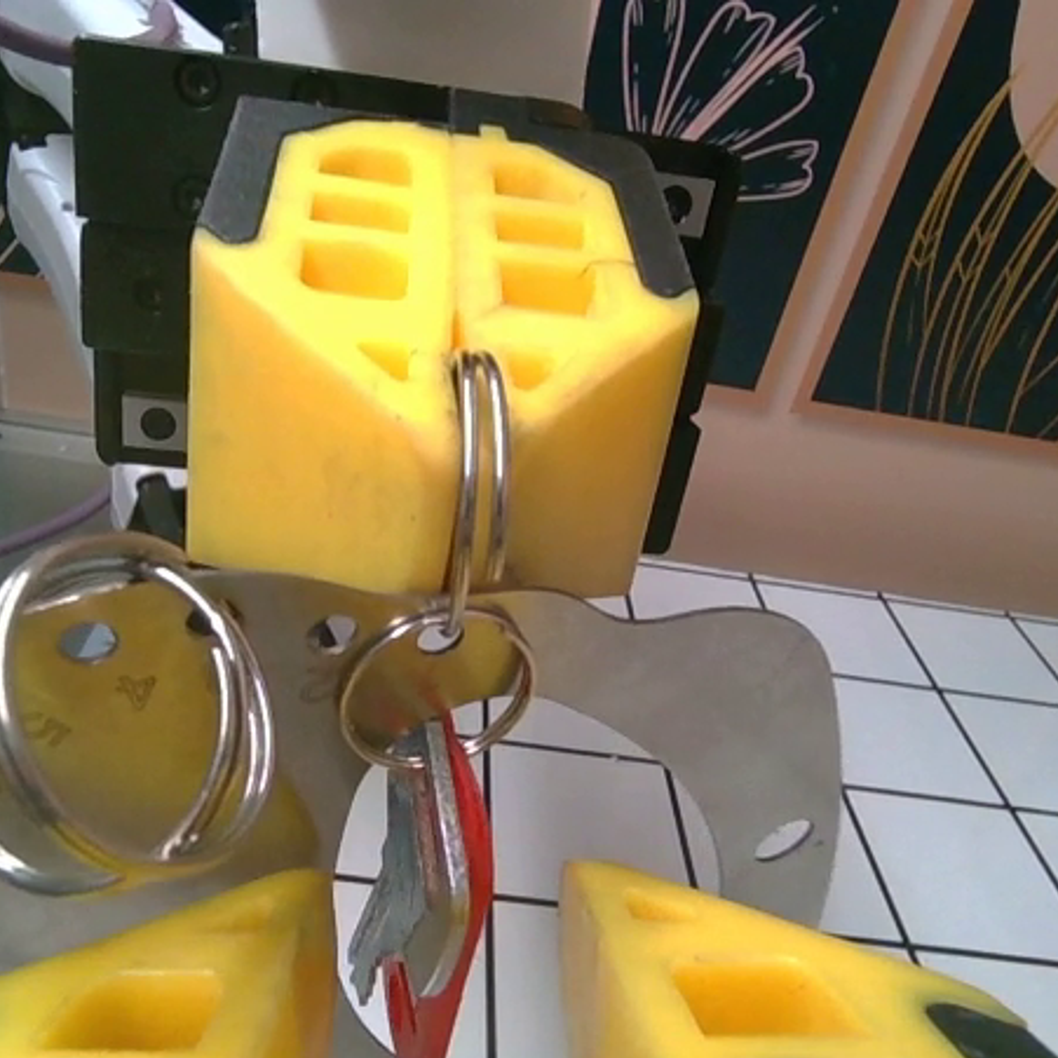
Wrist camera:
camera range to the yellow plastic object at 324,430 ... 0.078m
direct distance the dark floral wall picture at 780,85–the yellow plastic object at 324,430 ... 0.618m
